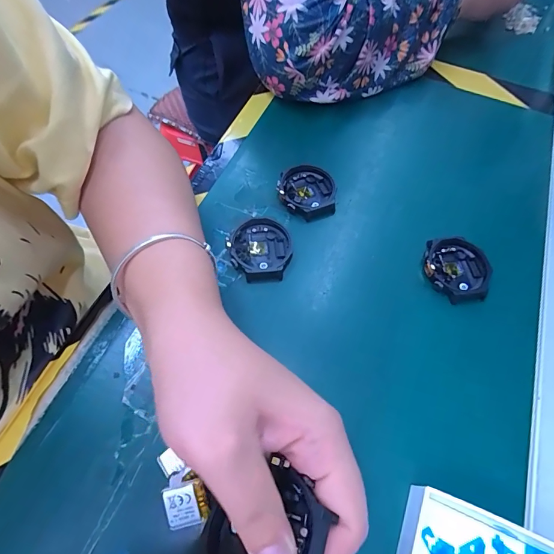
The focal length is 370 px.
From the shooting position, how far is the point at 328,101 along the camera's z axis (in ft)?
1.21

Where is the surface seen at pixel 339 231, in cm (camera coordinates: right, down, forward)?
(5.2, -3.9, 30.4)

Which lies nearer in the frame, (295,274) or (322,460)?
(322,460)

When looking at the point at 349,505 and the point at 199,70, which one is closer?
the point at 349,505

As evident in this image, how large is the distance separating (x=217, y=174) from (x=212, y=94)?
1.170 feet

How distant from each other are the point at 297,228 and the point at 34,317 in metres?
0.23

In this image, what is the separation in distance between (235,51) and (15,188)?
0.41 meters

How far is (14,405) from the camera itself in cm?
28.1

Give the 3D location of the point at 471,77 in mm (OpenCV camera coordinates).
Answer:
(224, -232, 409)

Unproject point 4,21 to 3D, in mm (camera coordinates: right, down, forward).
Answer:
(-142, -133, 185)

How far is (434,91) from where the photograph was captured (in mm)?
398

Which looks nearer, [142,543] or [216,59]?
[142,543]

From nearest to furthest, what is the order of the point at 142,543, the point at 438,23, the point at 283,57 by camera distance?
the point at 142,543 < the point at 283,57 < the point at 438,23

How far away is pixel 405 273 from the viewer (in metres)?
0.29

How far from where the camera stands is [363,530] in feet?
0.49

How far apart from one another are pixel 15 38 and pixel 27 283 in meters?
0.15

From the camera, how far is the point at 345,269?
291mm

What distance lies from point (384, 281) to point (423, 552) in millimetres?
168

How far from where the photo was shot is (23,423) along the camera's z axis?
23.0 cm

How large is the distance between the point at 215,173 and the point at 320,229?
4.38 inches

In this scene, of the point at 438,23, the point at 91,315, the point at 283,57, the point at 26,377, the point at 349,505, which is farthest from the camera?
the point at 438,23

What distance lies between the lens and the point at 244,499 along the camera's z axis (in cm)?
13.4

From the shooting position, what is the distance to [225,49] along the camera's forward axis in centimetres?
53.5
